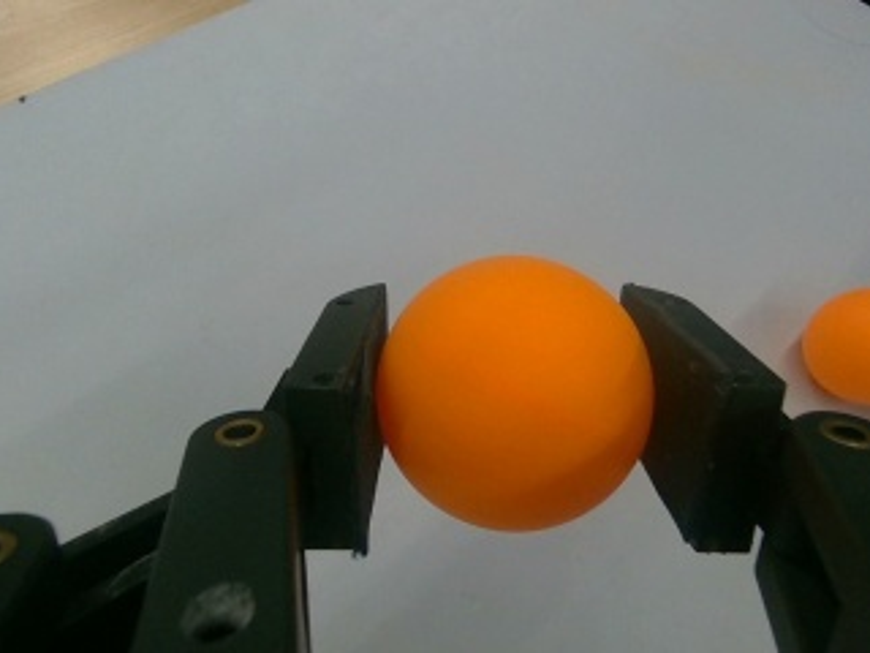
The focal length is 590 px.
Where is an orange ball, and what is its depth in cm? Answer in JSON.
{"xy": [512, 384], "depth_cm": 8.0}
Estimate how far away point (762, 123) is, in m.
0.283
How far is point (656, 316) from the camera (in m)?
0.093
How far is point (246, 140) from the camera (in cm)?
23.7
